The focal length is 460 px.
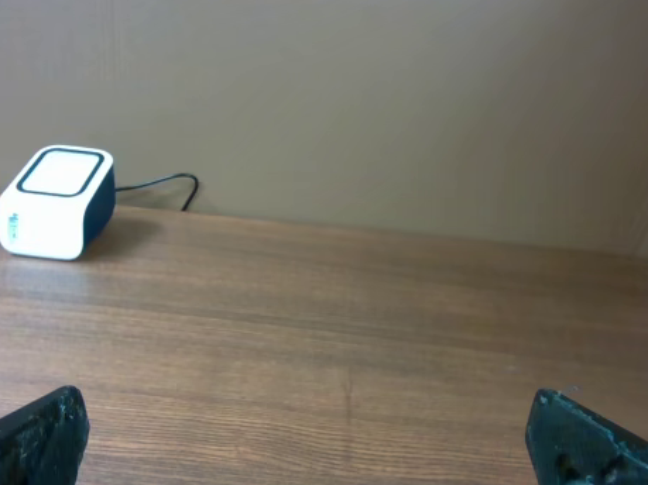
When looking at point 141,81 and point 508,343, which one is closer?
point 508,343

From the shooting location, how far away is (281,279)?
49.7 centimetres

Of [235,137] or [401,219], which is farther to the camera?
[401,219]

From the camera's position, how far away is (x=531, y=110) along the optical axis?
0.59 m

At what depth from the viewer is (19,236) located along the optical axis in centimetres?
45.7

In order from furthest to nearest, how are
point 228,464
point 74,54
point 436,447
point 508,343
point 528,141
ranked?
point 528,141, point 74,54, point 508,343, point 436,447, point 228,464

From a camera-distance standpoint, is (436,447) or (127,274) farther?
(127,274)

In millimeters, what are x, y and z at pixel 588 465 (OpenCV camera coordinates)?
(44, 37, 77)

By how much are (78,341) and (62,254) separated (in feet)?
0.46

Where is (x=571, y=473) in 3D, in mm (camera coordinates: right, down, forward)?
(44, 41, 82)

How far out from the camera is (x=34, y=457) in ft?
0.25

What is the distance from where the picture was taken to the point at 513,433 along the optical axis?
34.4cm

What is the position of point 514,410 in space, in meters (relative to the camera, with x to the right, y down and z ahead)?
(0.150, 0.133, 0.366)

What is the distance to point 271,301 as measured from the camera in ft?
1.50

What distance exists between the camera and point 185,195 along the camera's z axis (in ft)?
2.03

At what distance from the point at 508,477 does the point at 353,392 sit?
0.12m

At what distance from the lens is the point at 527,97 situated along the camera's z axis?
0.58m

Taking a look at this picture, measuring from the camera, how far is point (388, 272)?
0.54 meters

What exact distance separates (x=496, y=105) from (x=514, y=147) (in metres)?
0.06

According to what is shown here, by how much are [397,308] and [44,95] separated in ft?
1.64

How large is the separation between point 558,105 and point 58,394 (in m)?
0.64

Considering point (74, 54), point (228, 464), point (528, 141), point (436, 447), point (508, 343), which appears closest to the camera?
point (228, 464)

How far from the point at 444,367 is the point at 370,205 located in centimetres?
28.7
